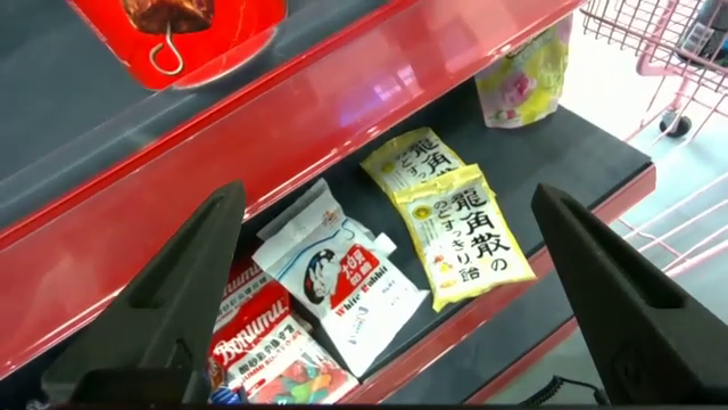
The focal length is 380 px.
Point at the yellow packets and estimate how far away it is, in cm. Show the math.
Location: (461, 228)
Edge pixels: (418, 251), (503, 220)
Apparent size = √((503 - 418)² + (251 - 220)²) = 90 px
Actual size ≈ 12.4 cm
Distance = focal length × actual size / apparent size = 380 × 12.4 / 90 = 52.4 cm
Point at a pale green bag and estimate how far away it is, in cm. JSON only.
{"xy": [523, 74], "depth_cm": 56.5}
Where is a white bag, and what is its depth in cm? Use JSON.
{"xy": [341, 285], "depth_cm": 50.0}
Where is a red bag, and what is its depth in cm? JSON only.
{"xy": [256, 347], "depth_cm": 48.0}
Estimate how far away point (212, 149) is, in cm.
13.2
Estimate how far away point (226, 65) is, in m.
0.130
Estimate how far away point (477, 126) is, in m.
0.642
